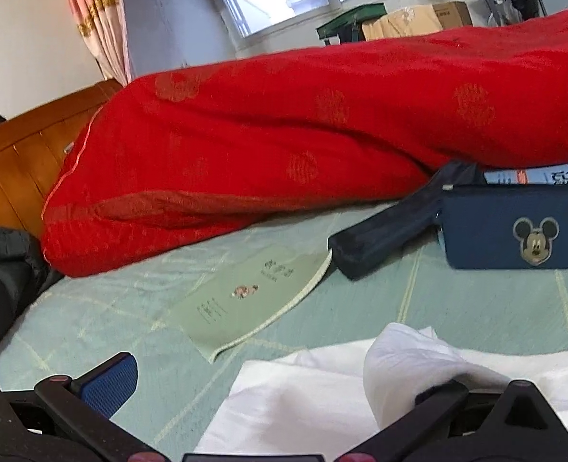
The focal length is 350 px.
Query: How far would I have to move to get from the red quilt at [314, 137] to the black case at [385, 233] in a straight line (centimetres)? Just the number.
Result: 22.1
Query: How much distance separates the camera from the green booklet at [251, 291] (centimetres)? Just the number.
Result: 43.9
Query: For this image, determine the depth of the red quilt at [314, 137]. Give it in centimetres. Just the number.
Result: 53.5
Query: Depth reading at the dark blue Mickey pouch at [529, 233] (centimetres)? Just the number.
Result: 28.1
